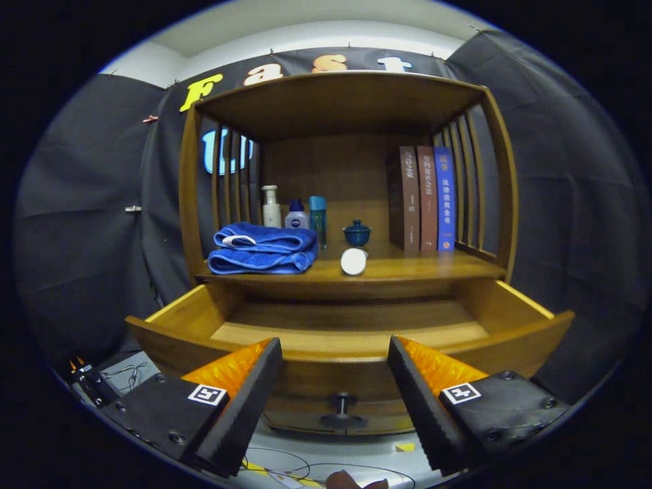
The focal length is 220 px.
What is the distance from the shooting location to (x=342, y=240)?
67.4 centimetres

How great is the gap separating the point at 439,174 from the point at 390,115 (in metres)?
0.220

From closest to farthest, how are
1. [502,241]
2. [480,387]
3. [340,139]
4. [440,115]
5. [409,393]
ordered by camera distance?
[480,387] → [409,393] → [502,241] → [440,115] → [340,139]

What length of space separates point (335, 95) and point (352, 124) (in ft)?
0.629

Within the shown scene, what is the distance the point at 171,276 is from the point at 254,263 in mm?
1274

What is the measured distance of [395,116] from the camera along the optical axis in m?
0.468

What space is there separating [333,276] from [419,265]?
168mm

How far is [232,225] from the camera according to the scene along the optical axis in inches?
16.99

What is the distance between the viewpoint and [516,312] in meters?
0.234

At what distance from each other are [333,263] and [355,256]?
0.300ft

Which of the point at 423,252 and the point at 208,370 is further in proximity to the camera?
the point at 423,252

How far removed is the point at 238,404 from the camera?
0.062m

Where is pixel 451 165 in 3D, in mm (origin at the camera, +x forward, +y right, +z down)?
(453, 305, -228)

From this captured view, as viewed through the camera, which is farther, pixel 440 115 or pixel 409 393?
pixel 440 115

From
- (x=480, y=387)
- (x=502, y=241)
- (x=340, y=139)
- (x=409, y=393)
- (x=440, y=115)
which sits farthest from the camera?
(x=340, y=139)

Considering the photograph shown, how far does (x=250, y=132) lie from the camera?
0.549 m

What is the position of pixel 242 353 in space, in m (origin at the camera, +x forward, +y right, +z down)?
(0.114, -0.052, 0.075)

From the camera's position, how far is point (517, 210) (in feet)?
0.908

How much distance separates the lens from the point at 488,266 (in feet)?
1.103

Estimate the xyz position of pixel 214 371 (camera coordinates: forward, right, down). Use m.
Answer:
(0.088, -0.060, 0.075)

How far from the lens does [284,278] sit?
0.353 metres

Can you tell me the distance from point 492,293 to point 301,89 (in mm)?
571

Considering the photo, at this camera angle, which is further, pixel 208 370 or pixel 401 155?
pixel 401 155
